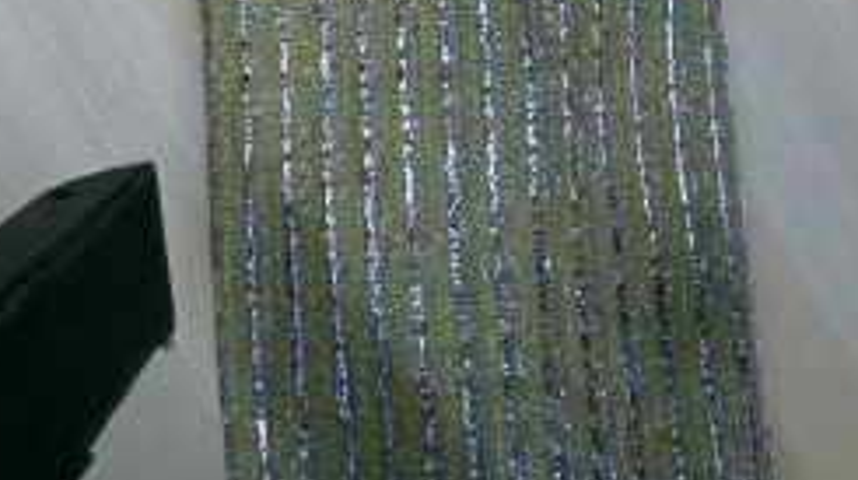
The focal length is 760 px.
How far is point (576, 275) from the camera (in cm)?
13.2
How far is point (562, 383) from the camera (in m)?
0.129
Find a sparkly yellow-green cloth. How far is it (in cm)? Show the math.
Location: (492, 383)
Endpoints: (213, 196), (729, 154)
Size in the image = √((729 - 213)² + (196 - 154)²) = 518 px
Actual size ≈ 9.1 cm
Depth = focal length × actual size / size in the image = 760 × 9.1 / 518 = 13.4 cm
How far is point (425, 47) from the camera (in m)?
0.134
